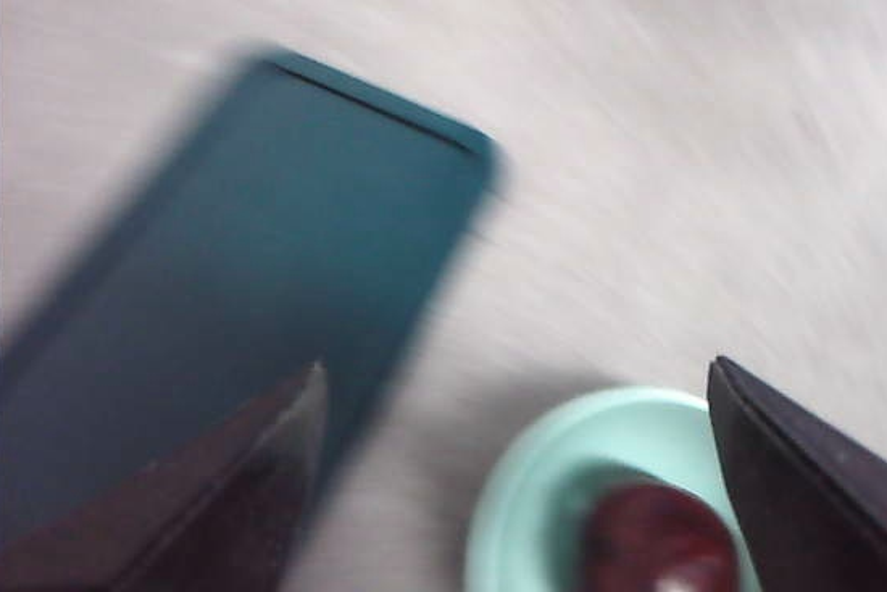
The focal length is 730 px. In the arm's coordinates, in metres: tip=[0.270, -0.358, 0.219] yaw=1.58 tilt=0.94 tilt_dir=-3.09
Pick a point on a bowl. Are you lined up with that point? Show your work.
Bowl: pixel (524, 497)
Going straight down, the gripper lands at: (551, 551)
Gap right in the image ≈ -0.009 m
Gap up in the image ≈ 0.016 m
Image right, in the arm's axes = (cos(yaw), sin(yaw)) = (cos(1.58), sin(1.58)) = (-0.009, 1.000)
Image up, in the arm's axes = (-sin(yaw), cos(yaw)) = (-1.000, -0.009)
Move = gap right × image right + gap up × image up = -0.009 × (-0.009, 1.000) + 0.016 × (-1.000, -0.009) = (-0.016, -0.009) m
Goal = tip + move = (0.270, -0.358) + (-0.016, -0.009) = (0.254, -0.367) m
Distance to move = √((-0.016)² + (-0.009)²) = 0.018 m
Lined up (within 0.02 m)? 0.018 < 0.02, so yes
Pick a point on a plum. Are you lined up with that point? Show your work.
Plum: pixel (657, 541)
Going straight down, the gripper lands at: (551, 551)
Gap right in the image ≈ 0.036 m
Gap up in the image ≈ -0.001 m
Image right, in the arm's axes = (cos(yaw), sin(yaw)) = (cos(1.58), sin(1.58)) = (-0.009, 1.000)
Image up, in the arm's axes = (-sin(yaw), cos(yaw)) = (-1.000, -0.009)
Move = gap right × image right + gap up × image up = 0.036 × (-0.009, 1.000) + (-0.001) × (-1.000, -0.009) = (0.001, 0.036) m
Goal = tip + move = (0.270, -0.358) + (0.001, 0.036) = (0.271, -0.322) m
Distance to move = √(0.001² + 0.036²) = 0.036 m
Lined up (within 0.02 m)? 0.036 ≥ 0.02, so no
